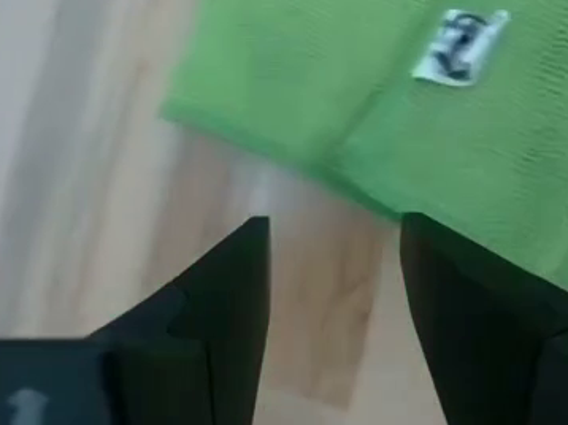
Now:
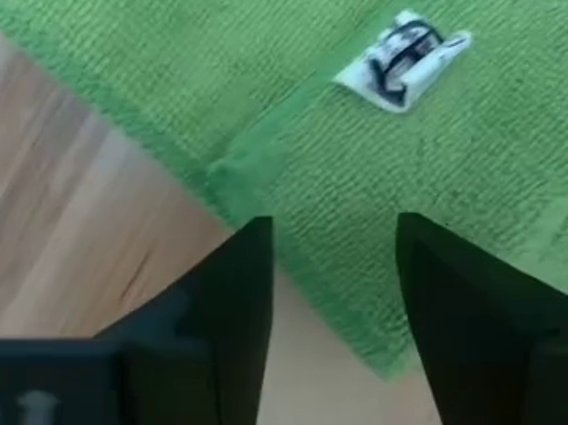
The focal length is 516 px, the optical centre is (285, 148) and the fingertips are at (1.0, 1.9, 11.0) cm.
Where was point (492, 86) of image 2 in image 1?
[539, 42]
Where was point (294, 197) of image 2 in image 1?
[407, 169]
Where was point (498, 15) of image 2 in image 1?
out of view
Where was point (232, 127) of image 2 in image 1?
[343, 134]
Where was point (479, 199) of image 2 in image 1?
[558, 129]
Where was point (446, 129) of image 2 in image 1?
[511, 86]
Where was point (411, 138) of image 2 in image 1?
[485, 102]
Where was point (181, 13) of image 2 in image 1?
[287, 70]
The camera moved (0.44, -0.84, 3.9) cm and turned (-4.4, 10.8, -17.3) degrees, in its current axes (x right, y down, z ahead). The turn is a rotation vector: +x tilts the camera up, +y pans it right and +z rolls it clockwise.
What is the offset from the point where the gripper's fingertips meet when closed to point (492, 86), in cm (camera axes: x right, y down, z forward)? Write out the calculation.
Match in image 1: (539, 42)
Lens distortion: small
With the camera's turn undone = (539, 42) rotated by (4.4, -10.8, 17.3) degrees = (455, 72)
Disparity in x = 455 - 492 = -37 px
Pixels from centre = 455 - 285 = 170 px
Depth = (focal length × move right - pixels from centre × move ahead) / disparity = (516 × 0.44 - 170 × 3.9) / (-37) = (227.04 - 663) / (-37) = -435.96 / (-37) = 11.8 cm
Right of the camera = (x - centre x) × depth / focal length = (492 - 285) × 11.8 / 516 = 4.7 cm
Down from the camera = (y - centre y) × depth / focal length = (86 - 148) × 11.8 / 516 = -1.4 cm
From the fingertips = (right, down, depth) - fingertips = (4.7, -1.4, 11.8) - (1.0, 1.9, 11.0) = (3.7, -3.3, 0.8) cm
Between the fingers? no
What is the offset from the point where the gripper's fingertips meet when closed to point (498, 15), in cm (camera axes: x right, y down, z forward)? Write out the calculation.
Match in image 1: out of view, so can't triangulate
Depth by eye ≈ 12.2 cm
Right of the camera = (x - centre x) × depth / focal length = (498 - 285) × 12.2 / 516 = 5.0 cm
Down from the camera = (y - centre y) × depth / focal length = (15 - 148) × 12.2 / 516 = -3.1 cm
From the fingertips = (right, down, depth) - fingertips = (5.0, -3.1, 12.2) - (1.0, 1.9, 11.0) = (4.0, -5.0, 1.2) cm
Between the fingers? no
